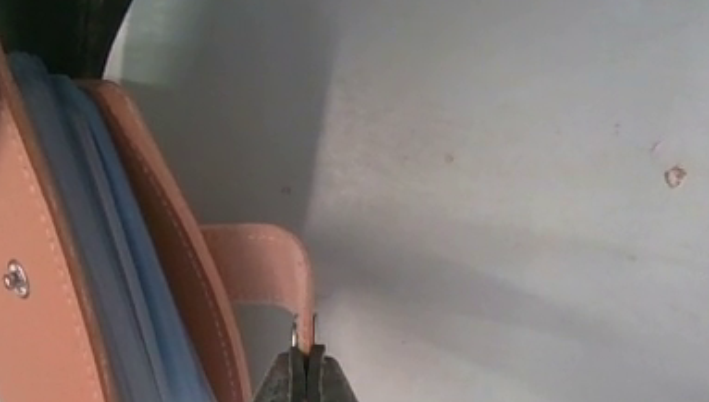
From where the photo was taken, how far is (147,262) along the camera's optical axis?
0.169m

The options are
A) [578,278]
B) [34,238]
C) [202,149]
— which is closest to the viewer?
[34,238]

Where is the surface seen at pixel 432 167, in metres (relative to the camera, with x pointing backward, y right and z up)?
(-0.183, 0.017, 0.007)

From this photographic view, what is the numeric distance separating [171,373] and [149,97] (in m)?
0.072

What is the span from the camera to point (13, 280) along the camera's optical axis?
169mm

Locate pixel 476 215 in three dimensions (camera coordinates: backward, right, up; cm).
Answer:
(-18.1, 2.7, -0.4)

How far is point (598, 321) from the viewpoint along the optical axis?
17.6 cm

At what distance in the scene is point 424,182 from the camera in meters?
0.184

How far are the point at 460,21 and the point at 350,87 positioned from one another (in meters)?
0.028

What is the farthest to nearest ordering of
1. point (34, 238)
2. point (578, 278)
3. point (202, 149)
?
point (202, 149), point (578, 278), point (34, 238)

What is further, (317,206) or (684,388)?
(317,206)

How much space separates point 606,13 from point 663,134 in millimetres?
27

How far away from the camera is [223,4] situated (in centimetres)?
19.5

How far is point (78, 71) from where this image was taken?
0.524 feet

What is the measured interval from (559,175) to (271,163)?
0.222ft

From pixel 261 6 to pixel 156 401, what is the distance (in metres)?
0.094

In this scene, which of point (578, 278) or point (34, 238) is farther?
point (578, 278)

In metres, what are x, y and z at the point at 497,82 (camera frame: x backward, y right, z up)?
(-0.177, 0.030, 0.025)

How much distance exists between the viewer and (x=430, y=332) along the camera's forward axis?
0.616 ft

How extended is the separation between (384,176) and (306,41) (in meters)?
0.036

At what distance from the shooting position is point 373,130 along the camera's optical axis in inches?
7.35

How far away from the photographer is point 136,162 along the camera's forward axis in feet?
0.538

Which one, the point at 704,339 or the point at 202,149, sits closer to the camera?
the point at 704,339
